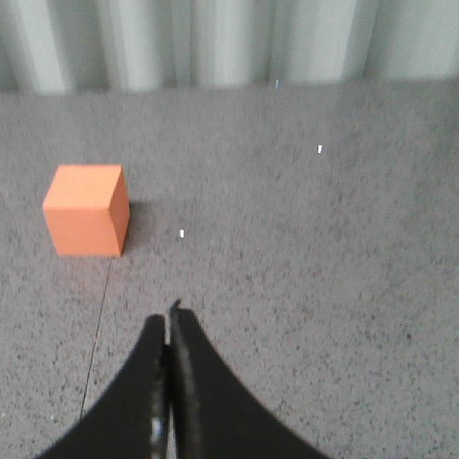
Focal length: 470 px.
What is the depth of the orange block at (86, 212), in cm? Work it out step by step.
Physical size ≈ 8.4 cm
Edges: (86, 164), (86, 254)
Apparent size = 254 - 164 = 90 px
Distance from the camera = focal length * physical size / apparent size = 470 * 8.4 / 90 = 43.9 cm
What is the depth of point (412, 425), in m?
0.309
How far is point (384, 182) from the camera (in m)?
0.488
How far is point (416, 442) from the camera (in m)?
0.301
